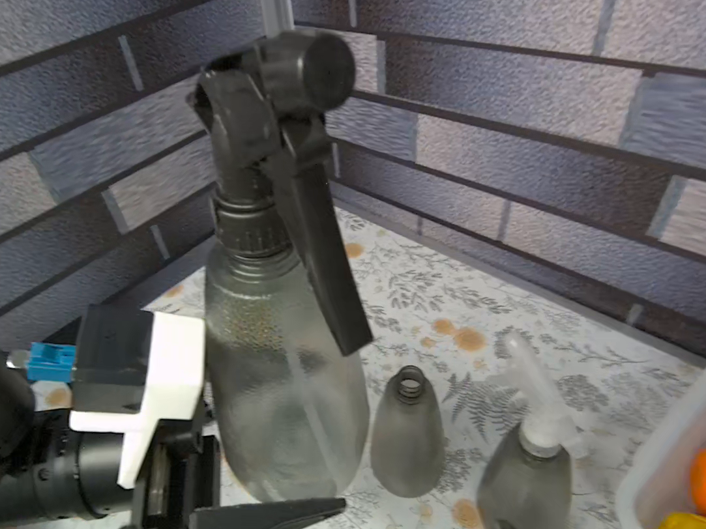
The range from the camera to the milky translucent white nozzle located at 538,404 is 346 millimetres.
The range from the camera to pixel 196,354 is 162 millimetres.
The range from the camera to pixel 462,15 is 613 millimetres.
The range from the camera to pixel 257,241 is 147 millimetres.
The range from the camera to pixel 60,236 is 625 millimetres.
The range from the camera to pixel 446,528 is 452 millimetres.
